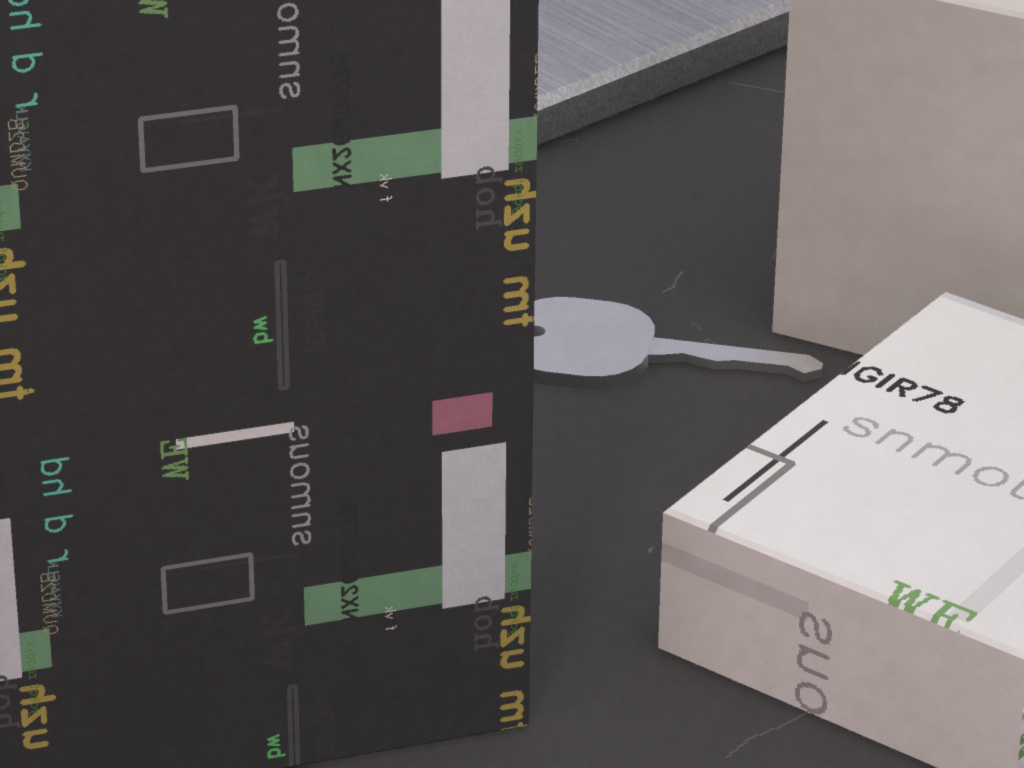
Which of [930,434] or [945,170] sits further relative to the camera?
[945,170]

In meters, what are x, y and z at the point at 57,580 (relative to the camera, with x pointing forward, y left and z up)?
(0.553, 0.068, -0.030)

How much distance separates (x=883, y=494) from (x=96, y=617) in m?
0.133

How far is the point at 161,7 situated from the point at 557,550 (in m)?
0.162

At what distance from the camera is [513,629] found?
1.914 ft

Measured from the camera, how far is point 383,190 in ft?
1.755

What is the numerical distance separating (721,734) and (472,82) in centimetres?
12.5

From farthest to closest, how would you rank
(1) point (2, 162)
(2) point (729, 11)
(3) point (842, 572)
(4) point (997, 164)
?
(2) point (729, 11)
(4) point (997, 164)
(3) point (842, 572)
(1) point (2, 162)

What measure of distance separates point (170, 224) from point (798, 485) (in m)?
0.129

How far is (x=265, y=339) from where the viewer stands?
0.542m

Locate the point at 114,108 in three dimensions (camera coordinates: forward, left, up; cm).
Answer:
(51.5, 5.6, 3.9)

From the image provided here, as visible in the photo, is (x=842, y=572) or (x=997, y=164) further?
(x=997, y=164)

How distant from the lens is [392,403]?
0.554 meters

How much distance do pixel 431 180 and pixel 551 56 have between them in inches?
9.51

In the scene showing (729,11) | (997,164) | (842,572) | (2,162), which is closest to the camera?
(2,162)

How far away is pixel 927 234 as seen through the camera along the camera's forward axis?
67.4cm

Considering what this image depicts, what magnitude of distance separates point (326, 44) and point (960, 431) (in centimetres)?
15.3

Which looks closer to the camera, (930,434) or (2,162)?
(2,162)

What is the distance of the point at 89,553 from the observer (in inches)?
21.76

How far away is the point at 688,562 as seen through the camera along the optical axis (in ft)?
1.968

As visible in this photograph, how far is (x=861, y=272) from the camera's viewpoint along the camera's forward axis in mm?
685

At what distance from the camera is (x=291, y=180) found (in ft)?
1.738

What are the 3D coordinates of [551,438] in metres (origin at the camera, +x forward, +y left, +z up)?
(0.669, -0.007, -0.010)
